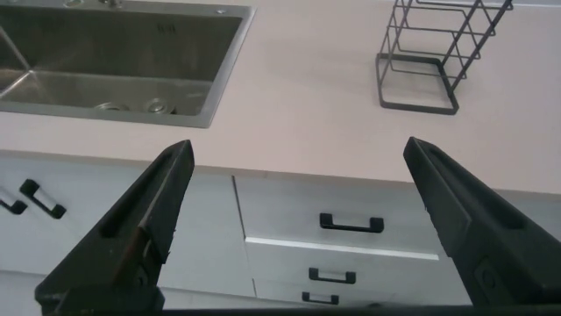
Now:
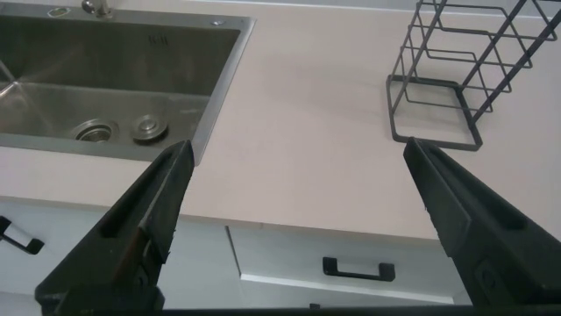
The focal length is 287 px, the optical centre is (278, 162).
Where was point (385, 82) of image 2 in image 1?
[374, 60]
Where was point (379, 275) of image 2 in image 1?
[369, 227]
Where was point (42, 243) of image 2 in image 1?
[64, 210]
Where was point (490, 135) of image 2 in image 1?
[466, 101]
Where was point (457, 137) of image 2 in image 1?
[437, 103]
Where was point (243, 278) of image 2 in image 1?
[247, 241]
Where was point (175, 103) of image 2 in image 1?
[181, 88]
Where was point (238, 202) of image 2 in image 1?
[245, 155]
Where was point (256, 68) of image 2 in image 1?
[257, 49]
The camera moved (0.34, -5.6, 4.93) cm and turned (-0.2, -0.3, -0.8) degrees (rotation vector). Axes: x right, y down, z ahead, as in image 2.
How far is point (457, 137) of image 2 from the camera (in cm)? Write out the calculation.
Match in image 1: (437, 103)
Lens distortion: small
With the camera's turn undone = (437, 103) rotated by (0.2, 0.3, 0.8) degrees = (440, 104)
Parallax in y = 104 - 137 = -33 px
Pixels from centre = 104 - 162 = -58 px
Depth = (focal length * move down - pixels from centre * move ahead) / parallax = (287 * (-5.6) - (-58) * 4.93) / (-33) = (-1607.2 - (-285.94)) / (-33) = -1321.26 / (-33) = 40.0 cm
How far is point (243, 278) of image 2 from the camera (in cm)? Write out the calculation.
Match in image 1: (247, 241)
Lens distortion: small
With the camera's turn undone = (247, 241) rotated by (0.2, 0.3, 0.8) degrees = (247, 239)
Parallax in y = 239 - 278 = -39 px
Pixels from centre = 239 - 162 = 77 px
Depth = (focal length * move down - pixels from centre * move ahead) / parallax = (287 * (-5.6) - 77 * 4.93) / (-39) = (-1607.2 - 379.61) / (-39) = -1986.81 / (-39) = 50.9 cm
